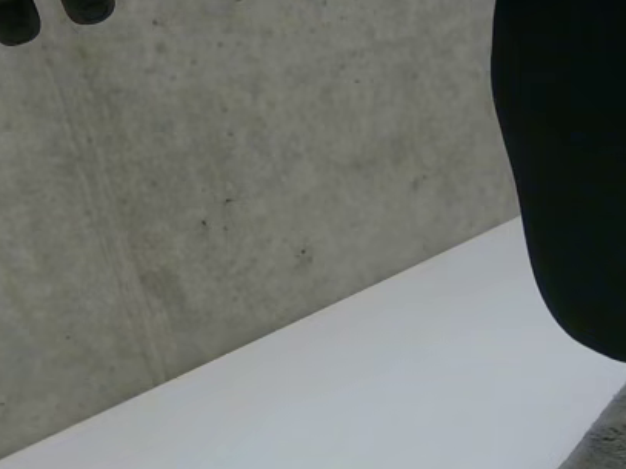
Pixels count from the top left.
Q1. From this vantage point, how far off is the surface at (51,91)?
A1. The z-distance from the camera to the surface at (51,91) is 59.1 cm.

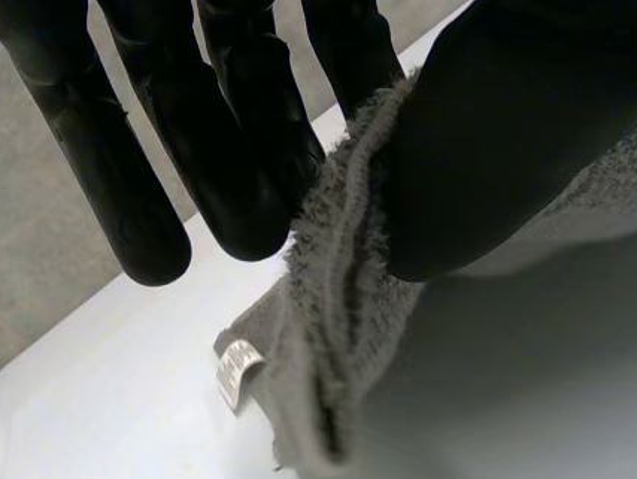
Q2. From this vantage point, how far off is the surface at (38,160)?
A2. The z-distance from the camera to the surface at (38,160) is 69.4 cm.

